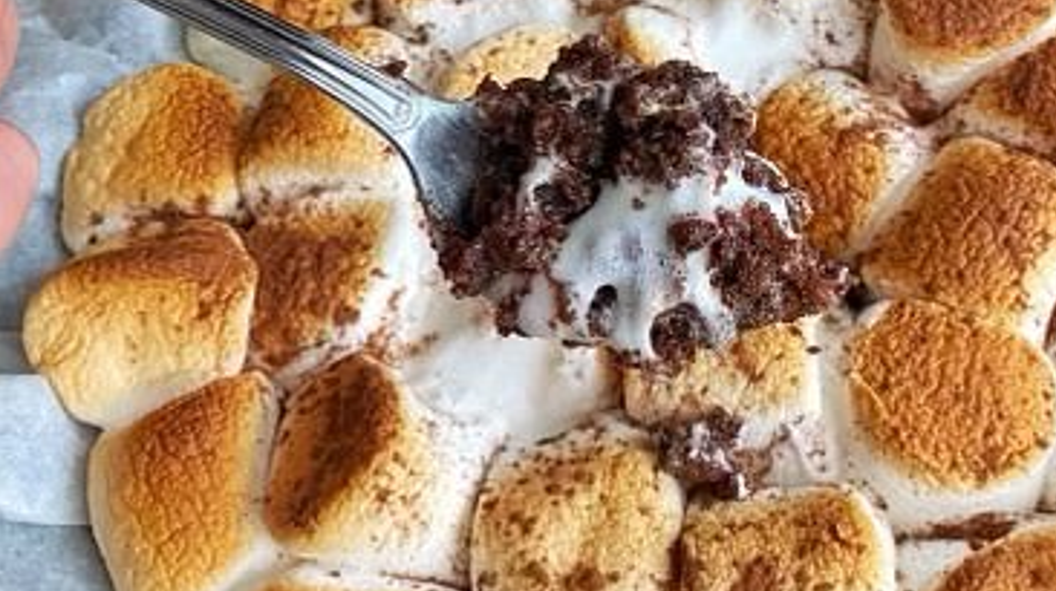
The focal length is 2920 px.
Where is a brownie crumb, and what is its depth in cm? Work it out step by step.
Pixel: (650, 255)
Opposite edges: (480, 160), (846, 281)
Size in the image = √((846 - 480)² + (281 - 160)²) = 385 px
Physical size ≈ 5.1 cm
Distance from the camera = focal length · physical size / size in the image = 2920 · 5.1 / 385 = 38.7 cm
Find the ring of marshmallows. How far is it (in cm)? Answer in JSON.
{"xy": [881, 445], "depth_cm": 38.7}
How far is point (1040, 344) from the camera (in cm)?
39.7
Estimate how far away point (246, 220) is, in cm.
41.8
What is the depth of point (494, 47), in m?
0.42
